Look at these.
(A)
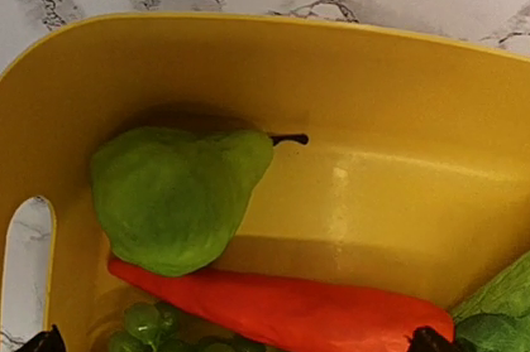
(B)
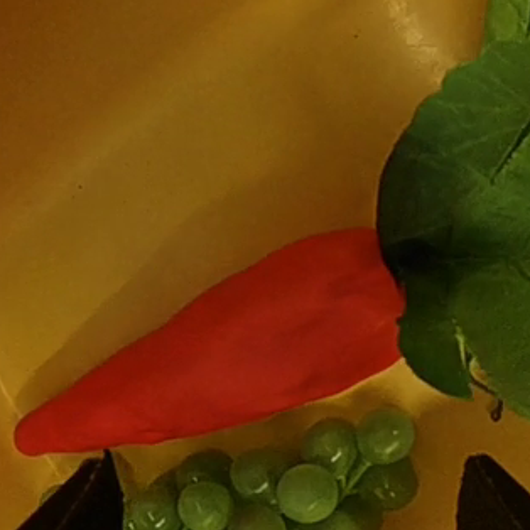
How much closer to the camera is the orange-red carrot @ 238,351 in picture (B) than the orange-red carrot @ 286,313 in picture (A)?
1.6 inches.
